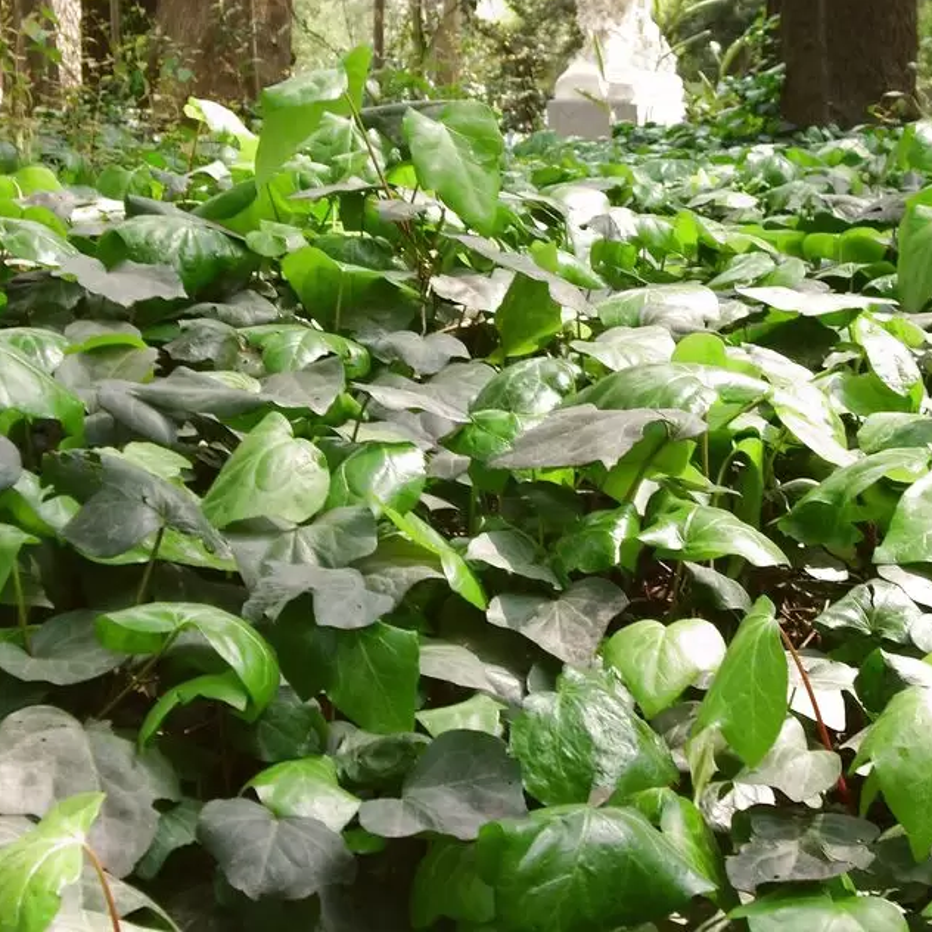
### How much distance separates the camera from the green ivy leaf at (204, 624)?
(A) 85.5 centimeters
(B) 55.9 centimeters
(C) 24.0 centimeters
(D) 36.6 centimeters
A

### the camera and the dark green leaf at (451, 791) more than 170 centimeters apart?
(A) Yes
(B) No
B

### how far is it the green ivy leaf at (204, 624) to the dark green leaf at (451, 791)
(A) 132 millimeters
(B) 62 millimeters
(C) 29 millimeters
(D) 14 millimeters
A

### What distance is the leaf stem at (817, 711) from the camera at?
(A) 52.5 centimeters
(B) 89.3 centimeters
B

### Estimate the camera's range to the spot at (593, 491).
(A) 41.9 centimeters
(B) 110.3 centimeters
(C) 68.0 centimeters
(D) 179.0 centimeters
B

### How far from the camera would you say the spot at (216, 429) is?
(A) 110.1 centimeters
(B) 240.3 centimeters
A

